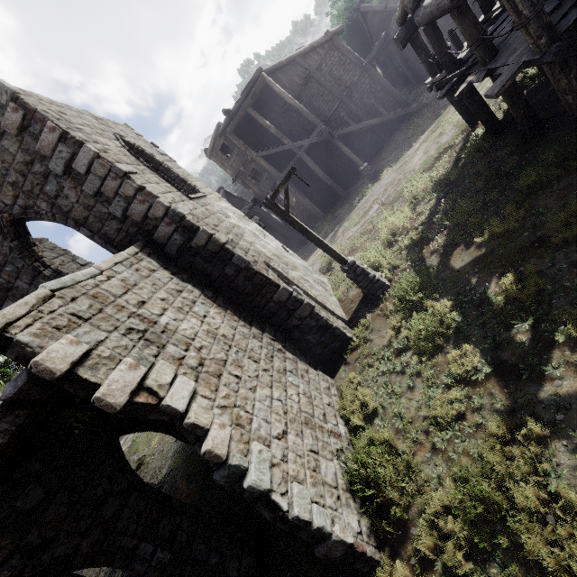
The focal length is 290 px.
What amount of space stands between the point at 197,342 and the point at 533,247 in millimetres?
7850

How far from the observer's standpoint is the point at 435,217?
34.9ft

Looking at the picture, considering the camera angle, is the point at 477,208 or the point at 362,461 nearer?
the point at 362,461

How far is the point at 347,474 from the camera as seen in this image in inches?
235

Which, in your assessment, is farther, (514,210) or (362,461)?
(514,210)

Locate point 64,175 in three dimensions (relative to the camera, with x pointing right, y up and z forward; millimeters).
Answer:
(-5800, 2929, 7469)

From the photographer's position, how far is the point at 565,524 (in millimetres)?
3617

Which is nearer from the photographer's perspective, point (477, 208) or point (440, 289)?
point (440, 289)

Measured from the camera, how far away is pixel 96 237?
26.1ft

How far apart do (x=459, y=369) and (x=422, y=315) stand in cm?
182

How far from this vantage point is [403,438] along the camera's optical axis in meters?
6.16

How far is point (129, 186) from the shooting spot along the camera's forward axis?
7.55 meters

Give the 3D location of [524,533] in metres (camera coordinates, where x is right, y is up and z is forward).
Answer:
(3.13, -3.24, 3.82)

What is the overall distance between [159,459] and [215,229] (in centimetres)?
1508

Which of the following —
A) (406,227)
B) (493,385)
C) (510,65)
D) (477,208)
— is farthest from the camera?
(406,227)

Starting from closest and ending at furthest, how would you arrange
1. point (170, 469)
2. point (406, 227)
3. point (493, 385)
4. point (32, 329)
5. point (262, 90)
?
point (32, 329), point (493, 385), point (406, 227), point (170, 469), point (262, 90)

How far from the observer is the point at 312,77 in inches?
855

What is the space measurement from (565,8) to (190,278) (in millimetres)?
10542

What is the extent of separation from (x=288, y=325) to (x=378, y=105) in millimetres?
19054

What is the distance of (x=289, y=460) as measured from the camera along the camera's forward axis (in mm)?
5234

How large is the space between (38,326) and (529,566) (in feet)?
24.2

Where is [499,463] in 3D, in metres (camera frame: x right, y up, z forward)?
(3.41, -2.84, 4.67)

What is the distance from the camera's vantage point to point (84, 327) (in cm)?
458
